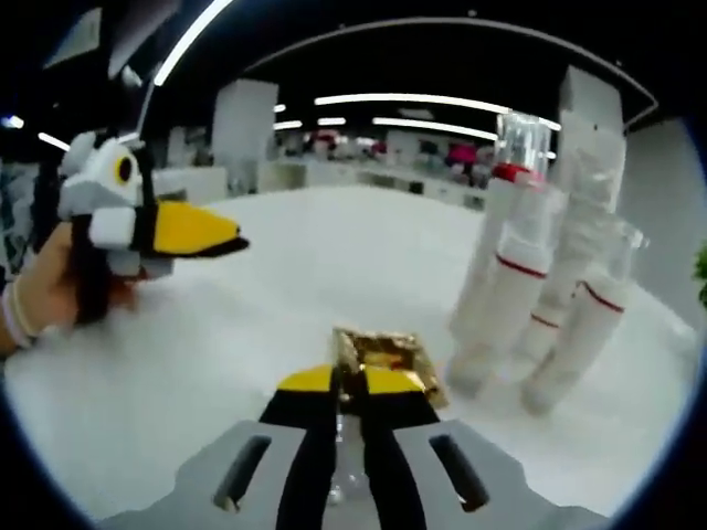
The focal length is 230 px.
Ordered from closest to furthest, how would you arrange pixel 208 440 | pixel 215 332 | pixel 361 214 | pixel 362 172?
pixel 208 440 < pixel 215 332 < pixel 361 214 < pixel 362 172

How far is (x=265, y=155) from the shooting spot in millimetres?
3756

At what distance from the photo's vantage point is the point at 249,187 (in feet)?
11.795

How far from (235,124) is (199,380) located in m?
4.780

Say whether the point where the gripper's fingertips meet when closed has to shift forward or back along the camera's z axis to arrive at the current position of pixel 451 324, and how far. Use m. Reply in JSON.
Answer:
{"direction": "forward", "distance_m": 0.050}

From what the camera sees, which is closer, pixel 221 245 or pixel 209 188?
pixel 221 245

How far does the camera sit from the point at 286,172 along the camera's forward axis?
331.3cm

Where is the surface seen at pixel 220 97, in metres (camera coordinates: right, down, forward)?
(-2.595, -3.321, 3.250)

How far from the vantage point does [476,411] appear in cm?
10.7

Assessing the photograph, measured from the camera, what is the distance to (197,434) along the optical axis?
0.251ft

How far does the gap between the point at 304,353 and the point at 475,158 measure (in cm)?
501.4

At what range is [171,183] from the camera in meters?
1.362

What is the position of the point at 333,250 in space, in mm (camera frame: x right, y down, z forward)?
(-23, -19, 307)

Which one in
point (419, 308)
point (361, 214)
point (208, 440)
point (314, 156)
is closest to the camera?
point (208, 440)

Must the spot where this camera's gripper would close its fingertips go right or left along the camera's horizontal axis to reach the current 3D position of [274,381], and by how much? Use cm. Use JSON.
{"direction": "left", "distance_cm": 5.6}

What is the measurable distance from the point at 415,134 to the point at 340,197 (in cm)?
504.9

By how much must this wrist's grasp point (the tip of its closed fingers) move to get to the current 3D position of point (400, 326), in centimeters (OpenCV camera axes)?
(2.8, -0.6, 5.3)

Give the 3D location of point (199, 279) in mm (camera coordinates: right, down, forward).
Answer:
(-156, 16, 205)

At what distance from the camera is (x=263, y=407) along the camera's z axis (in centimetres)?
10.3

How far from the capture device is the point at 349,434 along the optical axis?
0.095m

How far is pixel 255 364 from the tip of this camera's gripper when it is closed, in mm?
72

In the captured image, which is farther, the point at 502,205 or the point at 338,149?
the point at 338,149

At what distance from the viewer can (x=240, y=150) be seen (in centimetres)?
372.0

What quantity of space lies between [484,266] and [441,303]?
88 mm

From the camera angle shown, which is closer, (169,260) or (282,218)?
(169,260)

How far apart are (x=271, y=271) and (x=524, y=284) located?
226 millimetres

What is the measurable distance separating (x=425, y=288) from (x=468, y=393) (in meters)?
0.131
